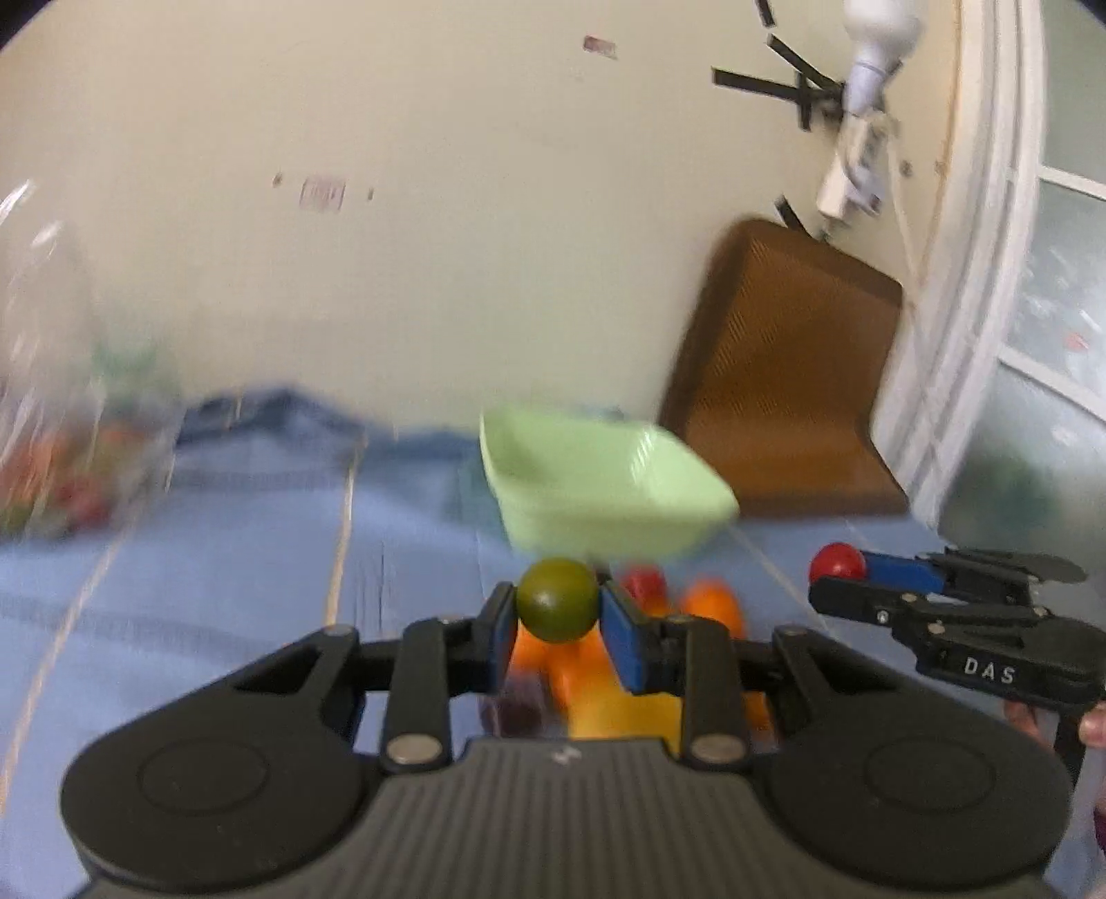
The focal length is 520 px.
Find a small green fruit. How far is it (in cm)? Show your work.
Position in the image: (557, 599)
Opposite edges: (557, 558), (557, 643)
Span in the image = 643 - 558 = 85 px
Real span ≈ 2.4 cm
Depth = focal length * real span / span in the image = 520 * 2.4 / 85 = 14.7 cm
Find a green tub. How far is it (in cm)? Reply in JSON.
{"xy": [609, 485], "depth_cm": 46.9}
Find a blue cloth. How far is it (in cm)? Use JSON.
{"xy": [242, 554], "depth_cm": 26.9}
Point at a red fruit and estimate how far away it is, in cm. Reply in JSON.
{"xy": [837, 562], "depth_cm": 21.6}
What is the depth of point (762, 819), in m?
0.04
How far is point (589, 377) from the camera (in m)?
0.49
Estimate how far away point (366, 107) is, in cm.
30.2
